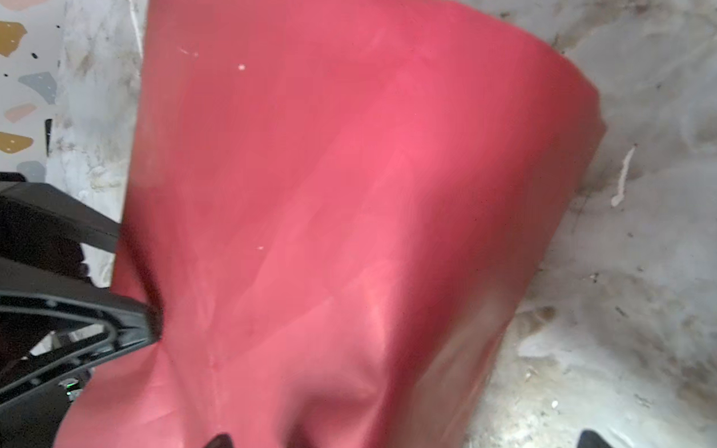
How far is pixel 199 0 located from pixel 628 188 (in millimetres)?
152

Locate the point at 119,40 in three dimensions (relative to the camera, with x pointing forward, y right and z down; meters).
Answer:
(0.394, -0.219, -0.160)

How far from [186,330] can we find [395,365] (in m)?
0.088

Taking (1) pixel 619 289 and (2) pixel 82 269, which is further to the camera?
(2) pixel 82 269

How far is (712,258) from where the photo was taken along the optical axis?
100mm

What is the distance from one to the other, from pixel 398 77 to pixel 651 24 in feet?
0.312

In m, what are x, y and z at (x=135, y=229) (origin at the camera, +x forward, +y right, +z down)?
(0.168, -0.088, 0.002)

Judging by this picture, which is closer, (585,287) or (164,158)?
(585,287)

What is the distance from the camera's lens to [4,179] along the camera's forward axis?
0.666 ft

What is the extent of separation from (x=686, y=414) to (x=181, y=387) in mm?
164

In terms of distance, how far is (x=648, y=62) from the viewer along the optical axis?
0.112 meters

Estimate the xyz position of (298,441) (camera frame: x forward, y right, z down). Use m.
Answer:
(0.100, -0.015, 0.052)

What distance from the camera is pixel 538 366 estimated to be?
13.2cm

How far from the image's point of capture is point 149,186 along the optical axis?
16.0cm

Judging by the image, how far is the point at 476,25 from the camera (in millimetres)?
70

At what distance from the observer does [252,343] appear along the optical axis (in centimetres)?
11.5

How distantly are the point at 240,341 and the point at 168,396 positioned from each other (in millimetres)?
54

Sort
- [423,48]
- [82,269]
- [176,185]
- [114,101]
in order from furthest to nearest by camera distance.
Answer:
[114,101] → [82,269] → [176,185] → [423,48]

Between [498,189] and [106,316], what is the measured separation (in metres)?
0.148

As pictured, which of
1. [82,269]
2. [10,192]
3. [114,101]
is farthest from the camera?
[114,101]

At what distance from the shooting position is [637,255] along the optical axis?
11.2cm

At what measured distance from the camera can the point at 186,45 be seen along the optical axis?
14.1cm

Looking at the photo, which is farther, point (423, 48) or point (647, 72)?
point (647, 72)
